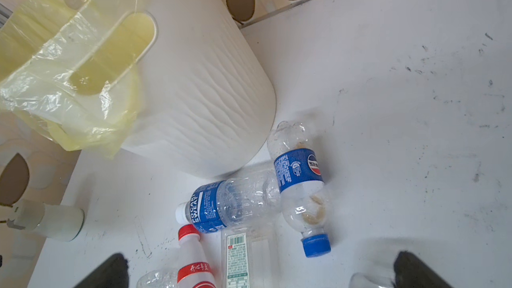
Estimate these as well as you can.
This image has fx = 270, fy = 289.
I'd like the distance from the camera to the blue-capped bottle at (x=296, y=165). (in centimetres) About 32.7 centimetres.
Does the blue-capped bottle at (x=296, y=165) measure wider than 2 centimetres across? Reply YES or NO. YES.
